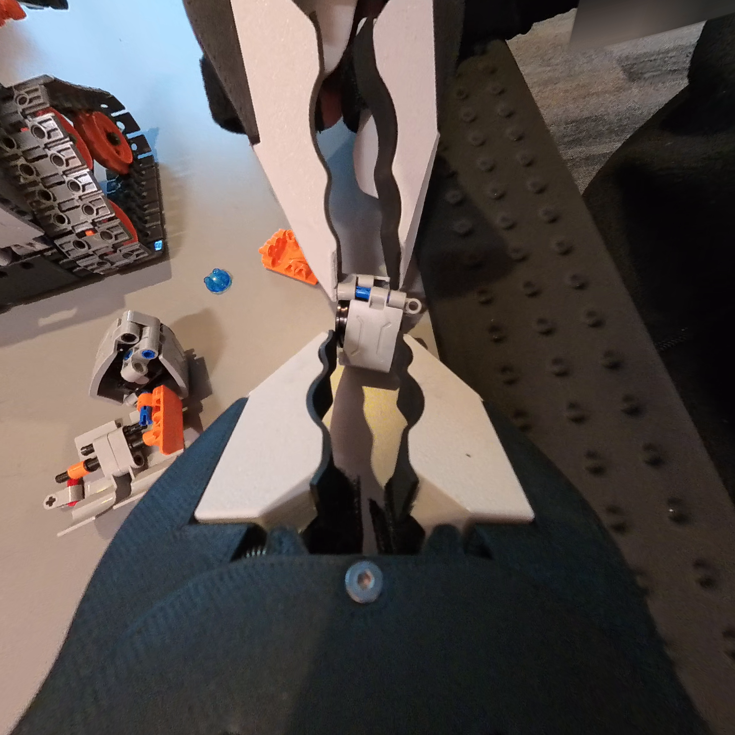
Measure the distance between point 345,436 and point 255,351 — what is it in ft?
0.247

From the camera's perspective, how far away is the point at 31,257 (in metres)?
0.174

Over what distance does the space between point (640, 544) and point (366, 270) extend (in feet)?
0.602

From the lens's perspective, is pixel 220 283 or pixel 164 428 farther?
pixel 220 283

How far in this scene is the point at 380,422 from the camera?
0.538ft

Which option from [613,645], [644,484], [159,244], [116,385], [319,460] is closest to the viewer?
[613,645]

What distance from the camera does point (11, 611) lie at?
0.495 ft

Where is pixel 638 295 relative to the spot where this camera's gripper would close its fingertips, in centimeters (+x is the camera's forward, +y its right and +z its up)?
(2.5, 15.5, 2.6)

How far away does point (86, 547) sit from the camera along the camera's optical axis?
6.19 inches

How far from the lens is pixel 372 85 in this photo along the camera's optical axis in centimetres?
11.6

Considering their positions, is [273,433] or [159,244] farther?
[159,244]

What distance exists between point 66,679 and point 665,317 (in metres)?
0.249

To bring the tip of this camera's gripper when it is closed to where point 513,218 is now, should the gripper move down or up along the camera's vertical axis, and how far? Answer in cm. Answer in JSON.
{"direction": "up", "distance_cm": 6.8}

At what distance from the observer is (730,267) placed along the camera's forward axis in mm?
139

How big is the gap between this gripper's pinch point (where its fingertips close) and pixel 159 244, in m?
0.167

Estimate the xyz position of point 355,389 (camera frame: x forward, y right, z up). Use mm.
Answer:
(171, -7, -12)

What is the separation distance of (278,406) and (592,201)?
244 millimetres

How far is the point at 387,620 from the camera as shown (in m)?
0.045

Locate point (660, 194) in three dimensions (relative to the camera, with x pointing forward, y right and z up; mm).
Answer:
(165, 157, 93)

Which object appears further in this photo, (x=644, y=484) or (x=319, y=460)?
(x=644, y=484)

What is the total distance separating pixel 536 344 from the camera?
0.149 meters

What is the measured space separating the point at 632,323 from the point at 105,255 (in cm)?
29.0

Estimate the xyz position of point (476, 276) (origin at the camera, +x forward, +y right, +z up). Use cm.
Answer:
(16.4, 5.8, 4.9)

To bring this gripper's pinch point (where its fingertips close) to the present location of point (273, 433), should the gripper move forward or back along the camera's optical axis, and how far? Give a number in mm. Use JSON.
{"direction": "back", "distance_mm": 70}

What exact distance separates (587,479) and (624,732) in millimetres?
111

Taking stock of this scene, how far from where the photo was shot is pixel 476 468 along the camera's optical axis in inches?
2.83

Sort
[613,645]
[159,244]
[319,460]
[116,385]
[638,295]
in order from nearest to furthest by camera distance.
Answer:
[613,645]
[319,460]
[116,385]
[638,295]
[159,244]
